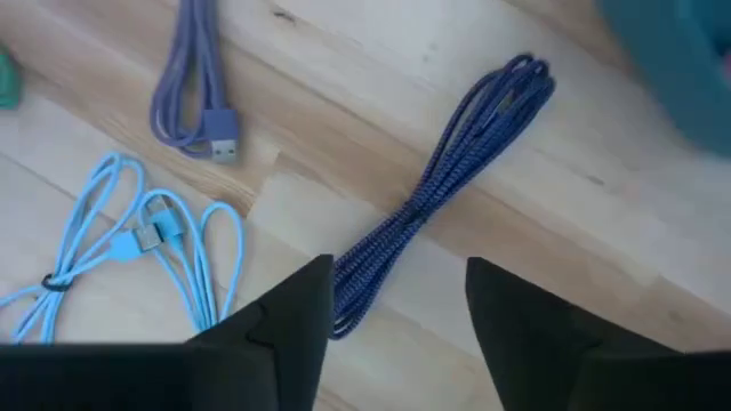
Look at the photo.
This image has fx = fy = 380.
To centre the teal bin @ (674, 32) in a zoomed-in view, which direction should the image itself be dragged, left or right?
Left
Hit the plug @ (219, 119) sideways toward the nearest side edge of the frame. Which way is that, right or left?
Left
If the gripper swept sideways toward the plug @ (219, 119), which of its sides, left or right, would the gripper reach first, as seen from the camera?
Right
